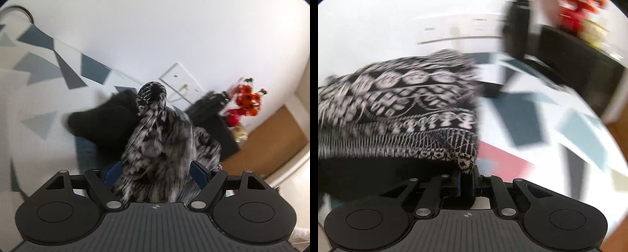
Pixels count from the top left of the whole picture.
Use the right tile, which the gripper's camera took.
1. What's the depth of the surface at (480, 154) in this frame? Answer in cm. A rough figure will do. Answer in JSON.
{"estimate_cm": 19}
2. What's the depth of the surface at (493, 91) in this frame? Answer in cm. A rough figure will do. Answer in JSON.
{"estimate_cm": 29}
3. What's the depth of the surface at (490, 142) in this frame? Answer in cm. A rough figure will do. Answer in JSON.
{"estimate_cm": 20}
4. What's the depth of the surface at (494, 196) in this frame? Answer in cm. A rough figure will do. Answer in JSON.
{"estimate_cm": 7}
